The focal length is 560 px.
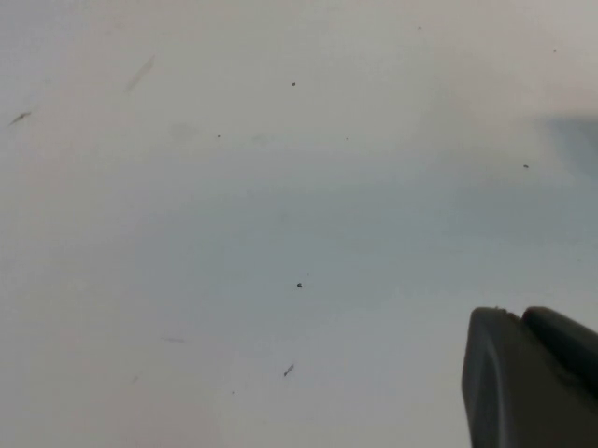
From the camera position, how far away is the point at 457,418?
0.252 metres

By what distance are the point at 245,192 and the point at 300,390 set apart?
144 millimetres

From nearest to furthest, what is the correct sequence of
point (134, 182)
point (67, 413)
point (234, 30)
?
point (67, 413) < point (134, 182) < point (234, 30)

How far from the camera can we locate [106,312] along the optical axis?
316mm

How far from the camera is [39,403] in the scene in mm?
281

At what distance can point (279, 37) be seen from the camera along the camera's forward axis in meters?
0.489

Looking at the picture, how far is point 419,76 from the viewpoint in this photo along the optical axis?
17.09 inches

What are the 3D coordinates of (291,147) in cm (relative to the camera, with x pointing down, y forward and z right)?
(-5.9, 39.1, -0.2)

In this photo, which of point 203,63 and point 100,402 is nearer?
point 100,402

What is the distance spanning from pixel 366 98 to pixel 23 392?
0.965 feet

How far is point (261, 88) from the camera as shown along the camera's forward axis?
0.441 m

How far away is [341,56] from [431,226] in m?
0.194

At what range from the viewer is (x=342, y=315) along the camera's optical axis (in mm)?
297

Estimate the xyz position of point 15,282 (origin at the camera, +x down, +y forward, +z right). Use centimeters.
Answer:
(3.0, 33.6, -16.5)

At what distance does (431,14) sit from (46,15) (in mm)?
369

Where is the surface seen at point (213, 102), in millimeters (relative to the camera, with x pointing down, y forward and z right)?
(-99, 434, -63)

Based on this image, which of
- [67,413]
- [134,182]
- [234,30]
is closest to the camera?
[67,413]

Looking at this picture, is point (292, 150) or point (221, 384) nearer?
point (221, 384)

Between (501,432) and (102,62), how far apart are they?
49.0 centimetres

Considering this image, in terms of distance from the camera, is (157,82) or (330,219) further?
(157,82)

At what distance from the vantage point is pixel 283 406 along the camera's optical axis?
265 mm

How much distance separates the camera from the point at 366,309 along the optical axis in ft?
0.978

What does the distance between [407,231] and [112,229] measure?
0.600 ft
